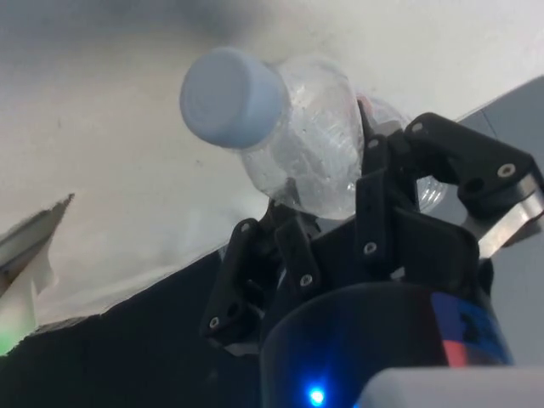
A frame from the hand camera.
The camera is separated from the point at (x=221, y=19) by 26 centimeters.
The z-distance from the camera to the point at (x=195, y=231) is 65 centimeters.
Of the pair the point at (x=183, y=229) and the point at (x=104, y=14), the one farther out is the point at (x=183, y=229).
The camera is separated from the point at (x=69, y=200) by 39 centimeters.
